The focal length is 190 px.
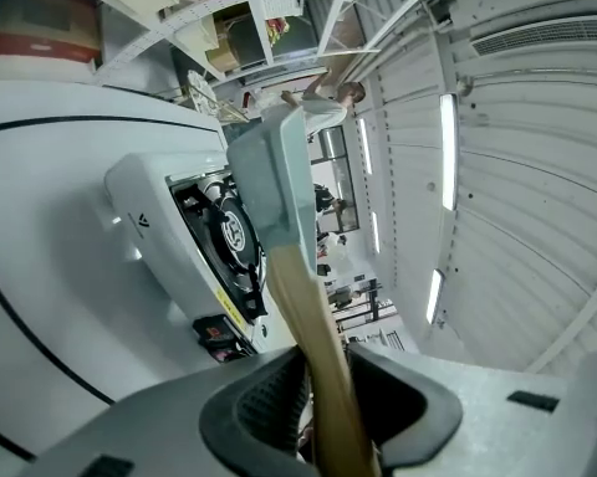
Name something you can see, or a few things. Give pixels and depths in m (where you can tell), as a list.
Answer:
- pan (281, 178)
- stove (187, 234): 0.212 m

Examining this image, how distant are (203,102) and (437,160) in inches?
113.32

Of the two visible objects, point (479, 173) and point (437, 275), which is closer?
point (479, 173)

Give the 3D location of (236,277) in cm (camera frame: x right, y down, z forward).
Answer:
(-9.5, 5.9, 28.3)

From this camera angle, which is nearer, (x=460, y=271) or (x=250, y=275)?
(x=250, y=275)

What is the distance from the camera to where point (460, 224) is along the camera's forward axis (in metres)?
1.973

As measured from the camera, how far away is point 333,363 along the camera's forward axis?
0.253 ft

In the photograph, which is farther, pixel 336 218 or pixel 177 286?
pixel 336 218

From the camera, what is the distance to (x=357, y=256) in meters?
4.898

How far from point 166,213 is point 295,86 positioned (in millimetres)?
4625

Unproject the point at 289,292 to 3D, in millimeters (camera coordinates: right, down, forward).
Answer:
(-5, 26, 89)

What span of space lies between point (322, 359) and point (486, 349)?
334.4 centimetres

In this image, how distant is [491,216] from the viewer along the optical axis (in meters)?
1.415

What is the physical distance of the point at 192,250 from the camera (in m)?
0.212

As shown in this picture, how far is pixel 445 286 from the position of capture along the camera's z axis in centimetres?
252.9

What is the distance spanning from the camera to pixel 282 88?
11.527ft

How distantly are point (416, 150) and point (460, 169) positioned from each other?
1.091 meters

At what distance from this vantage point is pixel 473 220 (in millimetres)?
1719
